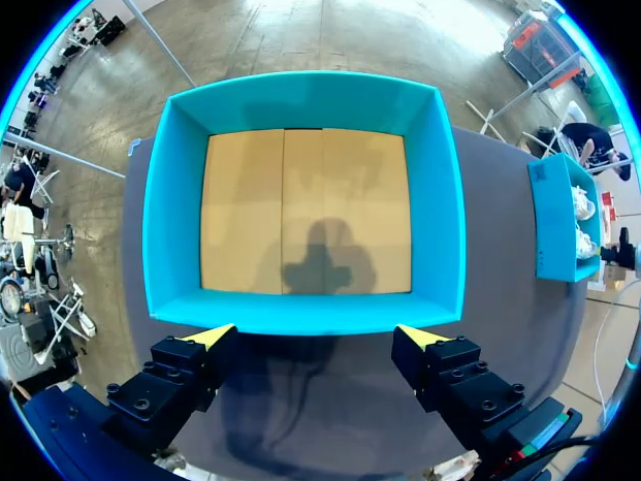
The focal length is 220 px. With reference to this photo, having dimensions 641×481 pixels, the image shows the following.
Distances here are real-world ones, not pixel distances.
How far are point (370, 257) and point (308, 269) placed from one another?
3.91 inches

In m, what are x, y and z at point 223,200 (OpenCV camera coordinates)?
(-0.162, -0.067, 0.336)

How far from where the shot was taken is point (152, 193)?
0.678 feet

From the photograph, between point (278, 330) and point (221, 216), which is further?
point (221, 216)

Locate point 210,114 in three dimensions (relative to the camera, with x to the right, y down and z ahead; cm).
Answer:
(-17.1, -19.9, 26.8)

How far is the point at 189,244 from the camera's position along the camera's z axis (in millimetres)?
303

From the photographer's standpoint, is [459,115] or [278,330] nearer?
[278,330]

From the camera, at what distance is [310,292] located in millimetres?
335

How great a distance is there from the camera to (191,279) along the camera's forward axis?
30.2 cm

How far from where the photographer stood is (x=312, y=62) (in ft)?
3.739

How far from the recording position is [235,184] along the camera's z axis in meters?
0.337

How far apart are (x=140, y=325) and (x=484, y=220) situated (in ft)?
2.497

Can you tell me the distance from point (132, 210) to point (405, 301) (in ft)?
1.795

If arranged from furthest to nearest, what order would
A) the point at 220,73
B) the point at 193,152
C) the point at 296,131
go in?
the point at 220,73
the point at 296,131
the point at 193,152

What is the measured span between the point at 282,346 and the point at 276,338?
18 millimetres

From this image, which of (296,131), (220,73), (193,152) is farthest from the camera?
(220,73)

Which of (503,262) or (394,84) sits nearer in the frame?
(394,84)

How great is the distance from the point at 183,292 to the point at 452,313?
1.196 feet

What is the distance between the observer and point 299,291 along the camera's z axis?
33.5 cm

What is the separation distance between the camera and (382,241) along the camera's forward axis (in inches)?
13.38

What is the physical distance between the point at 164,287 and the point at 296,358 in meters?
0.243

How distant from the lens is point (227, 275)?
13.09 inches

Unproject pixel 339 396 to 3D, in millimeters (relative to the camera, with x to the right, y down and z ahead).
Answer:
(37, 295, 336)
